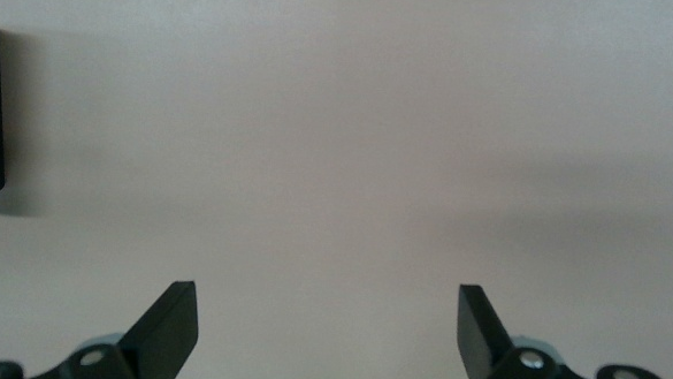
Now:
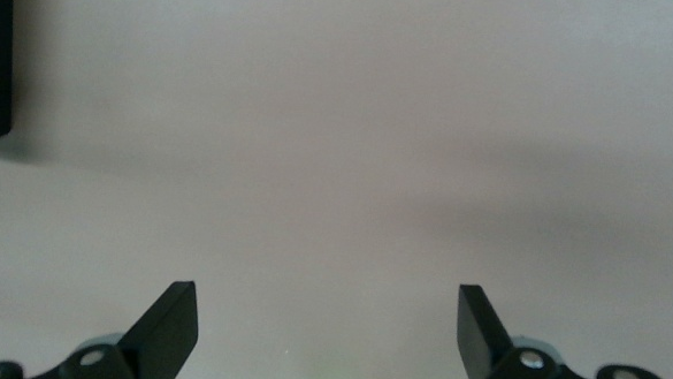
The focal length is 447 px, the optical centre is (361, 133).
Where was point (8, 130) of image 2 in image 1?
[2, 186]
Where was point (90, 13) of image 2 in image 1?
[70, 69]
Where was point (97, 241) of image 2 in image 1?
[92, 286]
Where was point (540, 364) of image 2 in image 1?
on the gripper
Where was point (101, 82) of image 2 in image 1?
[86, 132]
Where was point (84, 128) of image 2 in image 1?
[73, 177]
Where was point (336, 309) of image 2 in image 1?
[329, 334]
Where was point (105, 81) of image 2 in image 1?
[89, 131]
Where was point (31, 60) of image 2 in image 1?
[19, 118]
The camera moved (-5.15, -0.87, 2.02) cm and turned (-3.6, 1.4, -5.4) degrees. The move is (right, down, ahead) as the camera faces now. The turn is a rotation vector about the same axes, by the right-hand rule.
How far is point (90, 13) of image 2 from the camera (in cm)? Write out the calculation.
In image 1: (70, 69)
Lens distortion: small
Corrected for the turn = (70, 69) rotated by (3.6, -1.4, 5.4) degrees = (59, 10)
Parallax in x = 59 - 90 = -31 px
Pixels from centre = 59 - 361 = -302 px
Depth = (focal length * move right - pixels from centre * move ahead) / parallax = (447 * (-5.15) - (-302) * 2.02) / (-31) = (-2302.05 - (-610.04)) / (-31) = -1692.01 / (-31) = 54.6 cm
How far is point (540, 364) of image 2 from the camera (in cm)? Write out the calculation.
In image 1: it moves with the camera, so can't triangulate
Estimated depth ≈ 10.2 cm
